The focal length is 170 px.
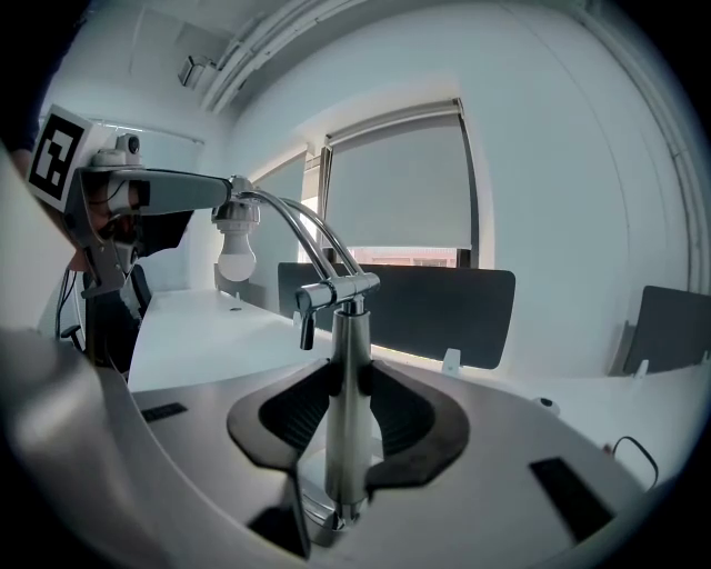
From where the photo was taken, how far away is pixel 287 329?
63.0 cm

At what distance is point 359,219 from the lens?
2.560 ft

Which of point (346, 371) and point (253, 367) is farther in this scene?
point (253, 367)

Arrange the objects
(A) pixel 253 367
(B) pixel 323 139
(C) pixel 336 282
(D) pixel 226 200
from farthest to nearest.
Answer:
(B) pixel 323 139
(A) pixel 253 367
(D) pixel 226 200
(C) pixel 336 282

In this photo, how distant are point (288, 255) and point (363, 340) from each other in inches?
38.70

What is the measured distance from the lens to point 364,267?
48.2cm

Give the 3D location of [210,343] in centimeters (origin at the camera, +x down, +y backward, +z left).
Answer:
(21.1, -44.7, 48.8)

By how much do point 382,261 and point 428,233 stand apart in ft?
0.92

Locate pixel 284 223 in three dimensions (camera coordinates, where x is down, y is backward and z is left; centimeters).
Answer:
(-36.1, -97.3, 43.3)

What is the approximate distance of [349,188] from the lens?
792 mm

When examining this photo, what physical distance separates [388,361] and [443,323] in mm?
184

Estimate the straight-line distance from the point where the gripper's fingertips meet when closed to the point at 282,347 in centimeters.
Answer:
47.7

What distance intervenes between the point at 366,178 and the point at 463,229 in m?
0.51

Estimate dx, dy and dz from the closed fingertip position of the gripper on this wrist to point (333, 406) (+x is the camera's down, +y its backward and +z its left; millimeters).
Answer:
(28, 12, 6)

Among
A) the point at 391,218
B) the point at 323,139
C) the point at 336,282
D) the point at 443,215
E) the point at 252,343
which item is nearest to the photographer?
the point at 336,282

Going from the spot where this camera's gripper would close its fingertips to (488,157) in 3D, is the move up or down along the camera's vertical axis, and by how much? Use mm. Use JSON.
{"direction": "up", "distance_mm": 409}

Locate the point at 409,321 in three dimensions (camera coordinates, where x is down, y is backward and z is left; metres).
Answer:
(0.104, -0.420, -0.143)

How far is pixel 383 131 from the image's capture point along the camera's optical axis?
67.1 centimetres

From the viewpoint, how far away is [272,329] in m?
0.62

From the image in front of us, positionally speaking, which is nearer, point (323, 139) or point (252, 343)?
point (252, 343)

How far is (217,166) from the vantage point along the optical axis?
1.30 meters

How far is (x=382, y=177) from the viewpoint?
705 millimetres

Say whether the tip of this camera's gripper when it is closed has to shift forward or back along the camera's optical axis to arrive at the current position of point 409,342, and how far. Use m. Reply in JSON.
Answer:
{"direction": "forward", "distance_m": 0.317}

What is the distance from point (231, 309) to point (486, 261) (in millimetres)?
1193

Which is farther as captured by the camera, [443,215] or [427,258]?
[427,258]

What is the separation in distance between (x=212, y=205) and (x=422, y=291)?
417 mm

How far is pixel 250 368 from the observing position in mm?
367
